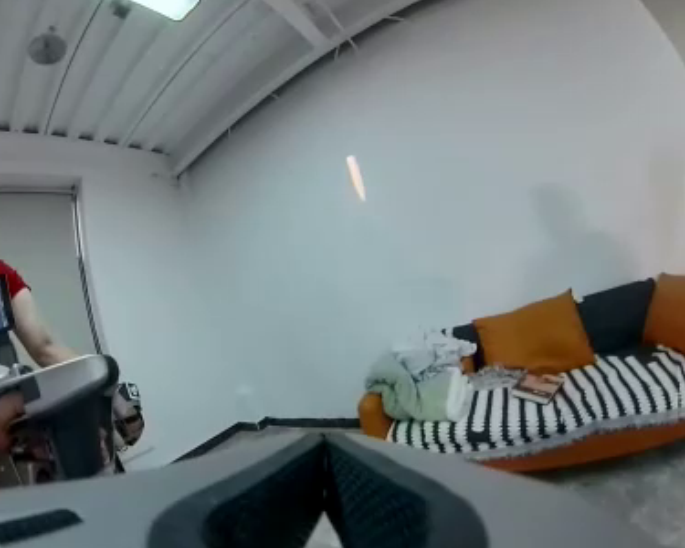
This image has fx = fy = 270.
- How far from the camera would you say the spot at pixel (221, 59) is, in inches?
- 61.0 inches.
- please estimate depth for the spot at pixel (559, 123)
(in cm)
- That's 114.0 centimeters.
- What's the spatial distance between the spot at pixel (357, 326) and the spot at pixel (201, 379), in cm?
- Approximately 148.4 centimeters.
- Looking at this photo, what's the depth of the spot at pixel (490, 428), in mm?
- 802 millimeters, roughly.
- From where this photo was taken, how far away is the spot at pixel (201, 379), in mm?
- It's 2111 millimeters away.
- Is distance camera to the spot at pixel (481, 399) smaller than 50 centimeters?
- no
